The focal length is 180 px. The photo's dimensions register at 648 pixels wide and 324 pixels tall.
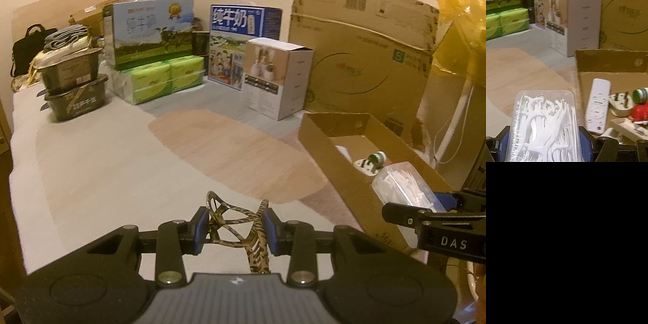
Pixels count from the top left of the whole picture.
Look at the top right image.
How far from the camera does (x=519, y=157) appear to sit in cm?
10.4

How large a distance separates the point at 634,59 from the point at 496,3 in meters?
0.593

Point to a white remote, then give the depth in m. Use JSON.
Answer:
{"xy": [598, 107], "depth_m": 0.336}

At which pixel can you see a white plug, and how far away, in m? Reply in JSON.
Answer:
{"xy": [620, 104], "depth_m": 0.338}

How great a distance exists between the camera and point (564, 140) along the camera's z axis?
0.117 metres

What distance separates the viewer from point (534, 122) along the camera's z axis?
12.7 cm

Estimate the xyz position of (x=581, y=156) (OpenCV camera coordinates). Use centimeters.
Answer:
(1.0, 4.8, 10.8)

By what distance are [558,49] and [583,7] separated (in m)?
0.159

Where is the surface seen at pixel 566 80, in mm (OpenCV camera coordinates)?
(-1, -2, 443)

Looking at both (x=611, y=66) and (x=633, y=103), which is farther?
(x=611, y=66)

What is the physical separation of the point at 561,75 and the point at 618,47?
213 mm

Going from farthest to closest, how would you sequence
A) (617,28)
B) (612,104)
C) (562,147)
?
(617,28) > (612,104) > (562,147)

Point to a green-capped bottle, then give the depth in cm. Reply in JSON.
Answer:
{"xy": [642, 94], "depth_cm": 35.4}

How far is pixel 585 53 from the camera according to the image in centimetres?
44.0

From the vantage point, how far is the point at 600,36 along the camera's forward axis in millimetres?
582

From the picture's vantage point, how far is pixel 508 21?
0.691m

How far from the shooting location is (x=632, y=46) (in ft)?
1.611

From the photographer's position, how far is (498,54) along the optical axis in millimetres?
553

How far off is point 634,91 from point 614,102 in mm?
61

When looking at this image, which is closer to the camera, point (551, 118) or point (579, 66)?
point (551, 118)
